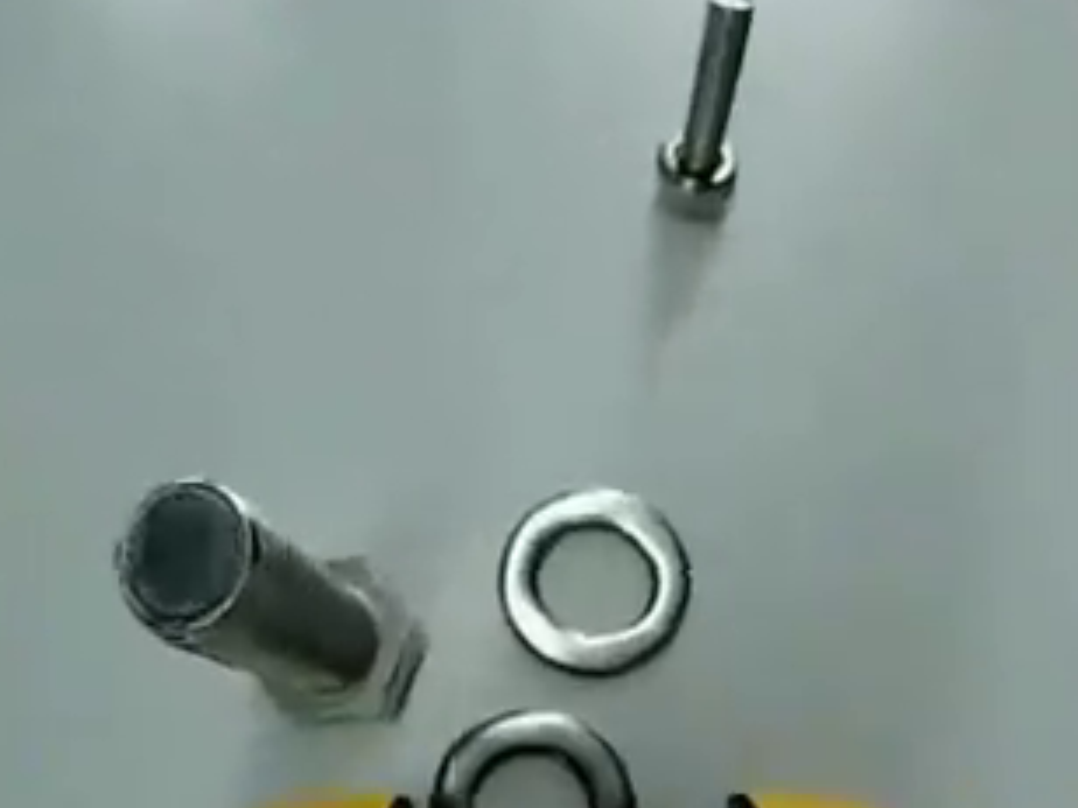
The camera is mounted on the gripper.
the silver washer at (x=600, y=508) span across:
4 centimetres
